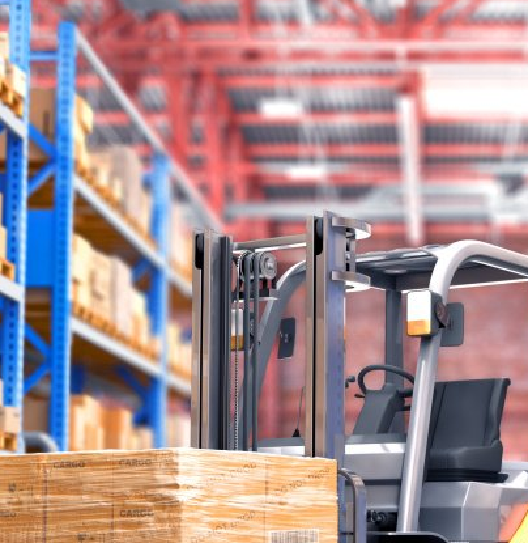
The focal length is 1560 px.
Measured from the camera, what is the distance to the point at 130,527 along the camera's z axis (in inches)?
194

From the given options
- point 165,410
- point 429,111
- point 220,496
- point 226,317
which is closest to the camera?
point 220,496

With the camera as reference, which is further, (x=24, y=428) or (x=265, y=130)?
(x=265, y=130)

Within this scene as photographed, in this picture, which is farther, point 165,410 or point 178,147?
point 178,147

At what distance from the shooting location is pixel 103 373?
19.0m

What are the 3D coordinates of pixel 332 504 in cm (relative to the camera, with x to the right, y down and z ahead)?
(25, 84, 564)

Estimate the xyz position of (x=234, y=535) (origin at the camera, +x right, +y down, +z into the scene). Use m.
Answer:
(-0.10, 0.86, 5.08)

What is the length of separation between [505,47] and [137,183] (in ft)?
17.5

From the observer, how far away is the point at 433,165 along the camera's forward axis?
30.1 metres

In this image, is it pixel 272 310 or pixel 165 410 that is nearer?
pixel 272 310

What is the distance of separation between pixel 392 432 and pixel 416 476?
1.77 feet

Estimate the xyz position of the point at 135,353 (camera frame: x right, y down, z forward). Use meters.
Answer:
(-1.39, 0.89, 16.79)

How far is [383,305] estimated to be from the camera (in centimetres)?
767

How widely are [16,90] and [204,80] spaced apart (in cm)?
1282

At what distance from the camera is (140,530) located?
491cm

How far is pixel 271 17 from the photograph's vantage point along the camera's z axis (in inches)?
906

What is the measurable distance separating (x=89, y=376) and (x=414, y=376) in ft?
45.3

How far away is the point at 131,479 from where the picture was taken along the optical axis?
4952 mm

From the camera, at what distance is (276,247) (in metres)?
6.80

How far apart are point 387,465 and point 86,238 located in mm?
10721

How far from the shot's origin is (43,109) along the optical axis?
44.8ft

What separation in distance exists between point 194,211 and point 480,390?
16.7 meters

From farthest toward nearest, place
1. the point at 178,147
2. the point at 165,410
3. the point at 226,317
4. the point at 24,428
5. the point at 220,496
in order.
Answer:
the point at 178,147 → the point at 165,410 → the point at 24,428 → the point at 226,317 → the point at 220,496
